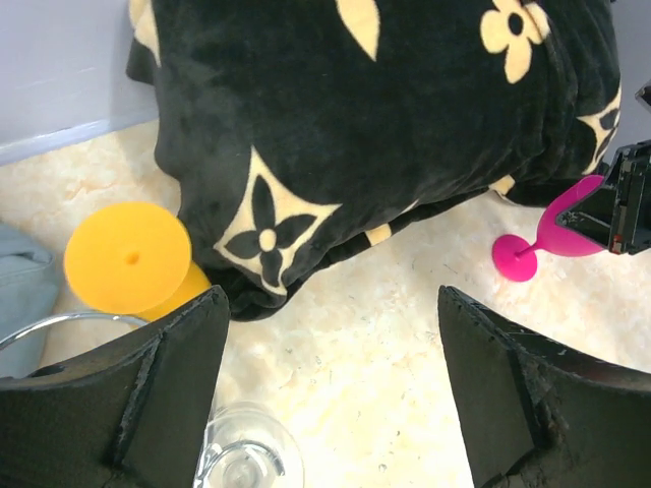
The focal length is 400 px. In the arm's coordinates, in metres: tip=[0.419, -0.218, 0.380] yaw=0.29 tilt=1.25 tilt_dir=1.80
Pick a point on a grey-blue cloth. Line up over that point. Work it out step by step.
Grey-blue cloth: at (31, 273)
Going straight down, the gripper lands at: (281, 367)
Offset right in the image: about -0.261 m
Offset up in the image: about 0.079 m
Image right, in the arm's axes = (cos(yaw), sin(yaw)) = (cos(0.29), sin(0.29)) = (0.958, 0.286)
Image up, in the arm's axes = (-sin(yaw), cos(yaw)) = (-0.286, 0.958)
Move = offset right * image right + offset up * image up = -0.261 * (0.958, 0.286) + 0.079 * (-0.286, 0.958) = (-0.273, 0.001) m
Goal = tip + move = (0.419, -0.218) + (-0.273, 0.001) = (0.146, -0.217) m
Distance to move = sqrt((-0.273)^2 + 0.001^2) = 0.273 m
Lined up before moving (within 0.02 m)? 0.273 >= 0.02, so no
